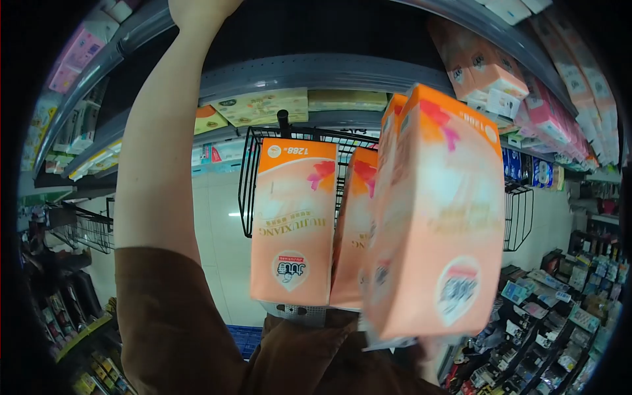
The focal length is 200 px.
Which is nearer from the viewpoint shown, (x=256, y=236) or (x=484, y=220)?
(x=484, y=220)

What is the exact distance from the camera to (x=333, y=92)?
62.3 cm

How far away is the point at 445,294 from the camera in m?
0.17

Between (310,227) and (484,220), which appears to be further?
(310,227)

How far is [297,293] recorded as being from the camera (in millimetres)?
351

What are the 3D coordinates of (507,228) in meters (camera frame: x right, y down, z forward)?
(0.715, 0.066, 0.557)

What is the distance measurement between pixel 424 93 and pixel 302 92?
1.263 feet

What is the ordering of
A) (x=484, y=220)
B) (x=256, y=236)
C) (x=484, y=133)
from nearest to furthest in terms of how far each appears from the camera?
1. (x=484, y=220)
2. (x=484, y=133)
3. (x=256, y=236)

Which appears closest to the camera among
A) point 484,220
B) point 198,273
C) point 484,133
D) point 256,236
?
point 198,273

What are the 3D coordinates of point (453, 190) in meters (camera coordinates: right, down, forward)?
(0.138, -0.024, 0.187)

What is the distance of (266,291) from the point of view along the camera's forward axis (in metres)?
0.35

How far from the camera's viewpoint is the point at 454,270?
17.6 cm

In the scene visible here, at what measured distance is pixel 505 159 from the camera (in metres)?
1.16

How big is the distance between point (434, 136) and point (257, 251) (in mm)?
333

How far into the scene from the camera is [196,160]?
3.617 feet

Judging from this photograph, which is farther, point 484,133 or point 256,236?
point 256,236

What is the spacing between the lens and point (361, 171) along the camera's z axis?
0.39 m

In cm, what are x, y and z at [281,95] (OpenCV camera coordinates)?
(-12.5, -32.9, 49.3)

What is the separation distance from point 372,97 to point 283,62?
404 millimetres

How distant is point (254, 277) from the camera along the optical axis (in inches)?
13.71

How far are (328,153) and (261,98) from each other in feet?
0.96

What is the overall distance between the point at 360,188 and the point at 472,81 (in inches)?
15.96

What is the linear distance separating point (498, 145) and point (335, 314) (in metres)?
0.45
